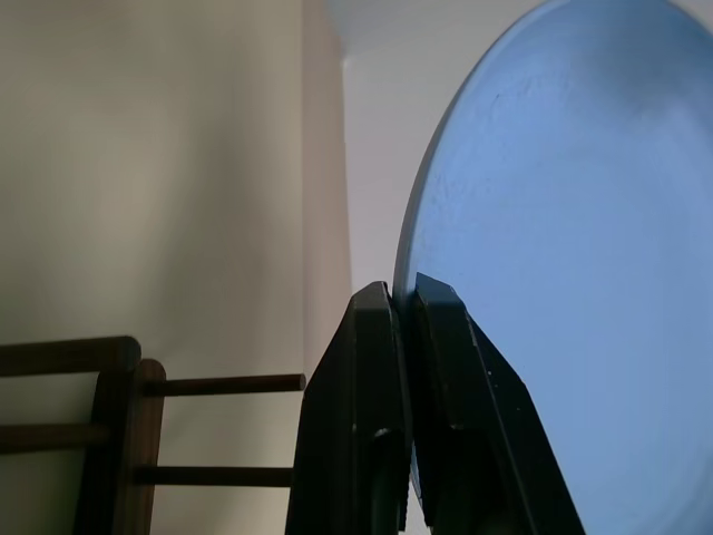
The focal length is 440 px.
Of the spot at <507, 404> and the spot at <549, 368>, the more remote from the camera is the spot at <549, 368>.
From the lens, the spot at <690, 119> is about 16.1 centimetres away.
The real-world distance between the spot at <631, 330> and the spot at <563, 387> is approximately 4.0 centimetres.
Of the two, the spot at <563, 387> and the spot at <641, 114>, the farther is the spot at <641, 114>.
Measured from the camera, the spot at <584, 483> is 13.5 centimetres away.
The camera is separated from the spot at <631, 330> by 15.2 centimetres.
The spot at <690, 119> and the spot at <507, 404> sit about 15.9 centimetres from each other.
